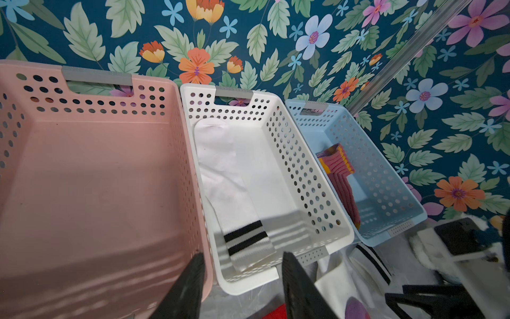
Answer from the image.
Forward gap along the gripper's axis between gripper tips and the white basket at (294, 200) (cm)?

To be level with the white basket at (294, 200), the gripper must still advance 22.0 cm.

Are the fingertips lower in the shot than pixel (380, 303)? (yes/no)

No.

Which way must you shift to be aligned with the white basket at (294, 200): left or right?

Horizontally, the white basket at (294, 200) is offset from the gripper to the right.

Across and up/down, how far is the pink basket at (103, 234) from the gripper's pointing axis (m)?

To line the gripper up with the pink basket at (103, 234) in its own frame, it should move 0.176 m left and 0.087 m down.

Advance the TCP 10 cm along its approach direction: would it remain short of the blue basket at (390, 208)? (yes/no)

yes

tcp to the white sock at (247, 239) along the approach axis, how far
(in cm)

The gripper's remaining advance to be level with the white sock at (247, 239) is 13.2 cm.

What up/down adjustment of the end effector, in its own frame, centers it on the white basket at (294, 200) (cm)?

For the arm to point straight at the white basket at (294, 200), its up/down shift in the gripper's frame is 13.8 cm down.

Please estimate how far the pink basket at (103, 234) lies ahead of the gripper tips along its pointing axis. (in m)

The approach depth from the fingertips to the pink basket at (103, 234) is about 0.095 m.

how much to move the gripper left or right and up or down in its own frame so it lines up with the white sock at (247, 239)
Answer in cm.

The in-plane displacement from the gripper axis to the white sock at (247, 239) amounts to 0.1 cm right and 14.0 cm down.

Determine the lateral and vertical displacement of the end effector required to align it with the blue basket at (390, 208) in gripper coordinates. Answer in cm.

Aligning the claw with the blue basket at (390, 208) in the end effector's frame takes 32.5 cm right and 18.3 cm down.

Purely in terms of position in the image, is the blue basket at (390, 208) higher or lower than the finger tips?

The blue basket at (390, 208) is higher in the image.

